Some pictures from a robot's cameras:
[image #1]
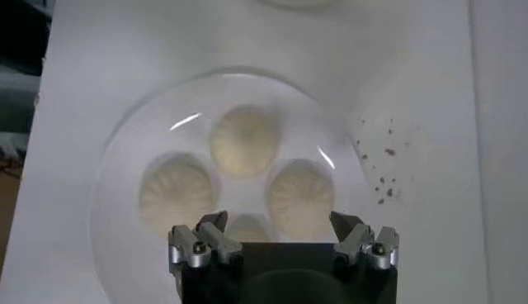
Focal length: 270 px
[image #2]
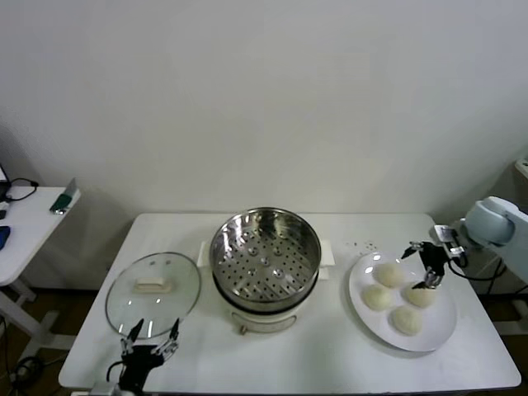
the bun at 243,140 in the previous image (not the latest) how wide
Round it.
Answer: Around 9 cm
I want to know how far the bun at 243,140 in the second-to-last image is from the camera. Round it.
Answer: Around 34 cm
